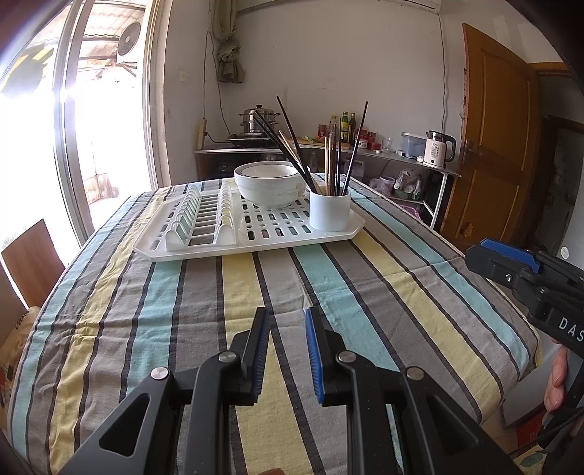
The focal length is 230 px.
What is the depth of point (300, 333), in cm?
20.9
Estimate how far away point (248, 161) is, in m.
1.53
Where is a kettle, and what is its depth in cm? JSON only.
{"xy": [434, 154], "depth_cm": 107.1}
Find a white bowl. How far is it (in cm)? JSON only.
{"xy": [266, 183], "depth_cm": 38.0}
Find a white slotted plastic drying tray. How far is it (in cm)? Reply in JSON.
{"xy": [195, 225], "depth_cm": 38.6}
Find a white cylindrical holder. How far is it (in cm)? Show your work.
Pixel: (329, 212)
Endpoints: (309, 211), (349, 212)
Size in the image = √((349 − 309)² + (212 − 211)²) = 40 px
Real size ≈ 6.5 cm
Distance = focal length × real size ÷ size in the image = 230 × 6.5 ÷ 40 = 37.4 cm
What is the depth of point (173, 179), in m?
1.31
